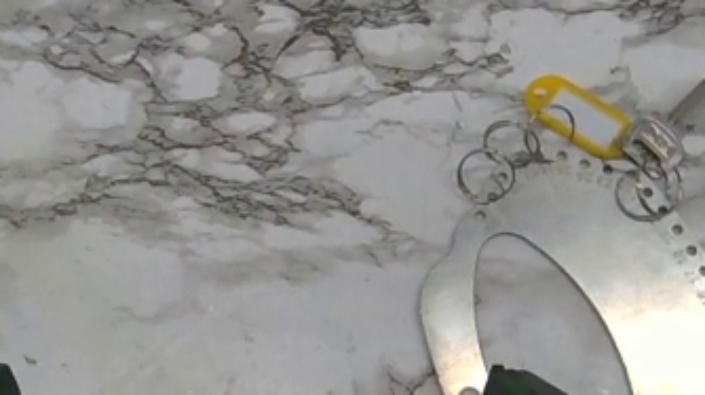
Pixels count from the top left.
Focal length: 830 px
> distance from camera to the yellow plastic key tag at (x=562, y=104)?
350 millimeters or so.
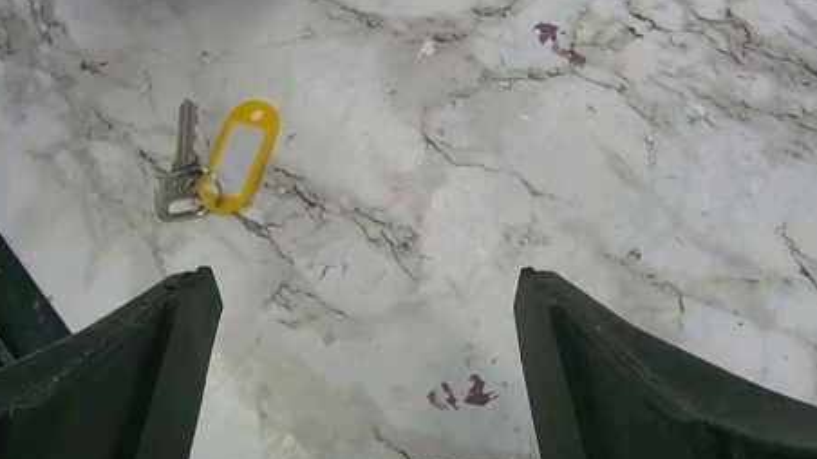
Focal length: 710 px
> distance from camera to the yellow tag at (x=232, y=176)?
275 millimeters or so.
